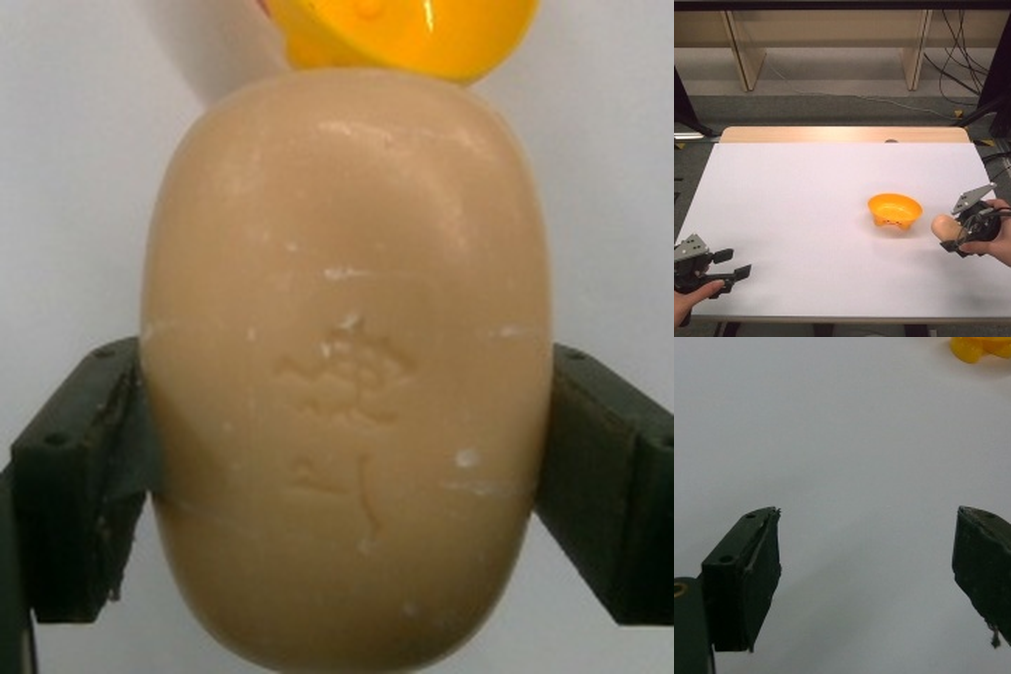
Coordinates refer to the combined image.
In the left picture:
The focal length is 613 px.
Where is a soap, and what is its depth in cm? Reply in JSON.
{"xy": [349, 372], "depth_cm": 7.6}
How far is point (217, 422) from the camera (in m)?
0.080
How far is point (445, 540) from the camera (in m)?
0.080
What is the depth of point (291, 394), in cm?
7.7
